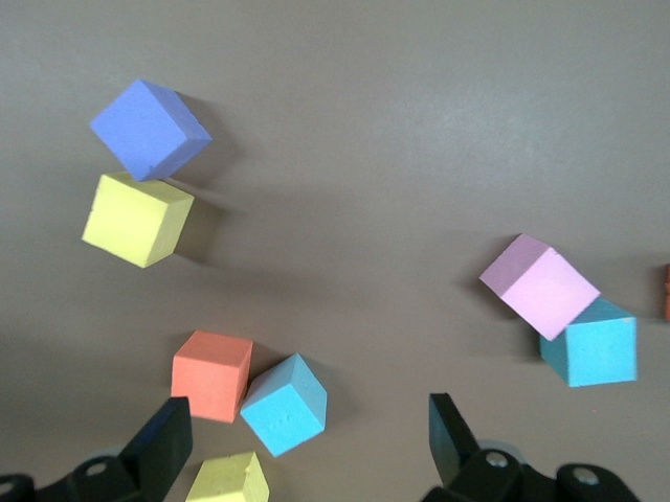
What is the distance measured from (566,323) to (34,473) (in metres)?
0.597

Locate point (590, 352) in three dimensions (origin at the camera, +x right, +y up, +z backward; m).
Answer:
(0.225, -0.089, -0.356)

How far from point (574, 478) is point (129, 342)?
439mm

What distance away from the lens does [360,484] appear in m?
0.461

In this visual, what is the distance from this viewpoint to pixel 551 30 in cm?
35.2

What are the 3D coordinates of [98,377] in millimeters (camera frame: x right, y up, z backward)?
(-261, -136, -440)

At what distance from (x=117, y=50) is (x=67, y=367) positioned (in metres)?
0.332

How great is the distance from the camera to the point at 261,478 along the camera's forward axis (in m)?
0.452

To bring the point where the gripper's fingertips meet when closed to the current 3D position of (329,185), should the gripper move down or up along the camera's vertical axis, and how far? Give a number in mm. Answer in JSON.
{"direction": "up", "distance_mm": 124}

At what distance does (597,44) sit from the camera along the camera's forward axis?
1.158 feet

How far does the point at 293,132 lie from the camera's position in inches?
14.90

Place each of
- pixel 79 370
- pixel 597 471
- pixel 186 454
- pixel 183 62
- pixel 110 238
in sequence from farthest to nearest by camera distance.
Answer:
pixel 79 370 → pixel 183 62 → pixel 110 238 → pixel 186 454 → pixel 597 471

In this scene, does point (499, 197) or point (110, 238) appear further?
point (499, 197)

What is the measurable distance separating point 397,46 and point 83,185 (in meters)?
0.327

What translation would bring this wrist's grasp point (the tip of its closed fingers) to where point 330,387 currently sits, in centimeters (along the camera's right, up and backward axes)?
(0.3, -8.6, -27.2)

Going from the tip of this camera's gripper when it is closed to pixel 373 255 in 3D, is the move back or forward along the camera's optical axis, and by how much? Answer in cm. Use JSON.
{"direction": "forward", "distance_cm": 23.8}

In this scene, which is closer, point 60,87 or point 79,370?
point 60,87

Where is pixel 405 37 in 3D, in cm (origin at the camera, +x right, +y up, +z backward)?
(6.1, 19.1, -35.7)

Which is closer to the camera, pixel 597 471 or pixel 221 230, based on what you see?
pixel 597 471

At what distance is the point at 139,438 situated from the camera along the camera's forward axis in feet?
0.386

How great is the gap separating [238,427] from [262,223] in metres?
0.234

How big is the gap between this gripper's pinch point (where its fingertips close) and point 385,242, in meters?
0.252

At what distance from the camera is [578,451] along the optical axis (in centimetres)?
44.2

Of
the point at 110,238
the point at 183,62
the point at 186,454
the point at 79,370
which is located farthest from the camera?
the point at 79,370

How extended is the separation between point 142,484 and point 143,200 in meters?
0.272

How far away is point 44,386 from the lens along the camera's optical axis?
0.444m

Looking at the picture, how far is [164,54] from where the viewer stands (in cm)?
36.8
